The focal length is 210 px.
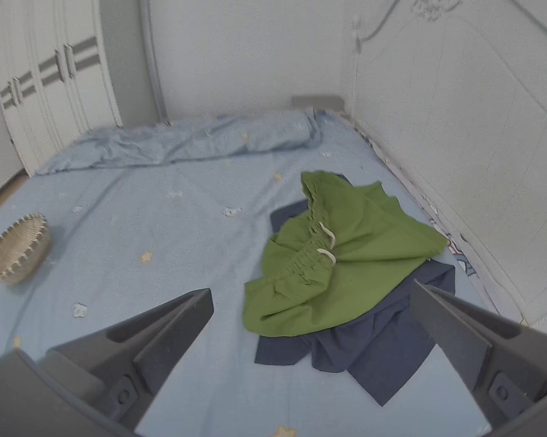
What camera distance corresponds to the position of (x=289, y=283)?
0.337m

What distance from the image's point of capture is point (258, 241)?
0.487 meters

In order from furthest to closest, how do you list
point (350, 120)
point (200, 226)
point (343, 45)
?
point (343, 45) → point (350, 120) → point (200, 226)

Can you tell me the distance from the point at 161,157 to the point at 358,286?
2.774ft

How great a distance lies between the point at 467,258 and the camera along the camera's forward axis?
36.3cm

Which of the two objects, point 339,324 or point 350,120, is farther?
point 350,120

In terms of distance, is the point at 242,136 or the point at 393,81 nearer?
the point at 393,81

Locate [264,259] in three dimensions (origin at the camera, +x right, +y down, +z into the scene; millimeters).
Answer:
(-19, 80, 425)

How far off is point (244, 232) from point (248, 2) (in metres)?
1.696

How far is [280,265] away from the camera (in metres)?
0.390

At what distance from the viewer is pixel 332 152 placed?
776 millimetres

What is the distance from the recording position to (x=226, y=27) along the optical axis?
4.006 ft

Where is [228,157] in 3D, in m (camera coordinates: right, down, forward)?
(-0.177, -0.232, 0.807)

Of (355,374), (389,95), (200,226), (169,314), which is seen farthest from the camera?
(389,95)

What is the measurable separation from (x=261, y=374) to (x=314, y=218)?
28.1 centimetres

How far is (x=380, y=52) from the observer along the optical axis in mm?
630

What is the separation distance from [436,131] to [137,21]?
209.5cm

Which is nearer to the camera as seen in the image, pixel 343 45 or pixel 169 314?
pixel 169 314

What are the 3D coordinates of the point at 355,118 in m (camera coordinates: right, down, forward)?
(0.450, -0.553, 1.041)

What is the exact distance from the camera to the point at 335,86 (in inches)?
58.94

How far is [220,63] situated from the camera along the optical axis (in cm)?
140.7

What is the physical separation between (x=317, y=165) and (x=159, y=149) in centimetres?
65.8

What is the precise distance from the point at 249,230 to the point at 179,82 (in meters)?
1.683
